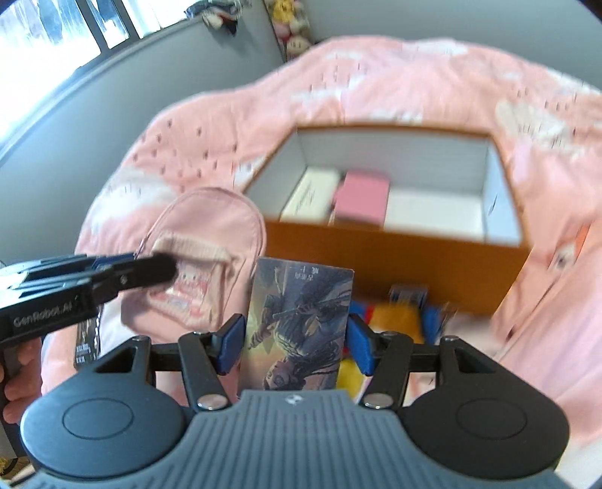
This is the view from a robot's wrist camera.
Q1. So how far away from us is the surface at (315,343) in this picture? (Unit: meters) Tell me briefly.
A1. 0.128 metres.

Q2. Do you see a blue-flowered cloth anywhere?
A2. No

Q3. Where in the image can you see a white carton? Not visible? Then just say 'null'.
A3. (312,194)

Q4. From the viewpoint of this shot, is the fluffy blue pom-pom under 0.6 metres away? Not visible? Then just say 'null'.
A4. null

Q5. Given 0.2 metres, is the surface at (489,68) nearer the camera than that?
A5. No

